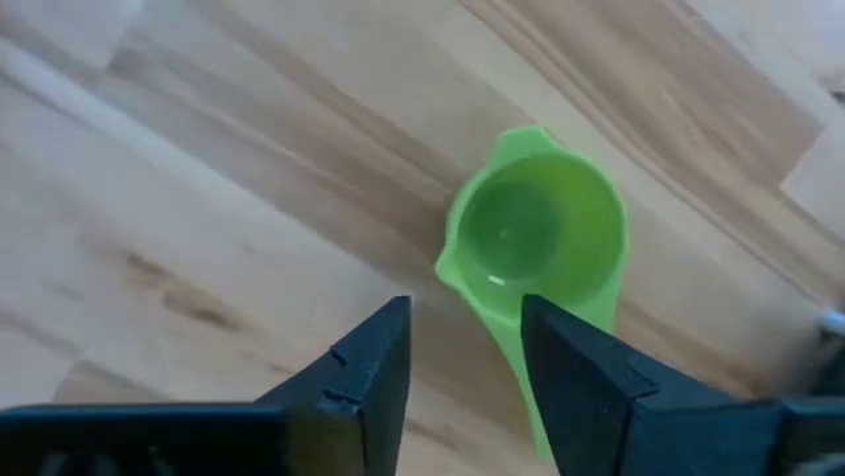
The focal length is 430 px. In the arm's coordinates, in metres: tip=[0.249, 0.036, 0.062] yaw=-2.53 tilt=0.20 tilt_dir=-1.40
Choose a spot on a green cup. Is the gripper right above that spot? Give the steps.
Green cup: at (535, 225)
Going straight down, the gripper lands at: (451, 271)
Error right in the image ≈ 0.040 m
Error up in the image ≈ 0.011 m
Image right, in the arm's axes = (cos(yaw), sin(yaw)) = (cos(-2.53), sin(-2.53)) = (-0.819, -0.574)
Image up, in the arm's axes = (-sin(yaw), cos(yaw)) = (0.574, -0.819)
Move = error right × image right + error up × image up = 0.040 × (-0.819, -0.574) + 0.011 × (0.574, -0.819) = (-0.026, -0.032) m
New position = tip + move = (0.249, 0.036) + (-0.026, -0.032) = (0.223, 0.004) m
Length of the move = √((-0.026)² + (-0.032)²) = 0.041 m
Lined up (within 0.02 m)? 0.041 ≥ 0.02, so no
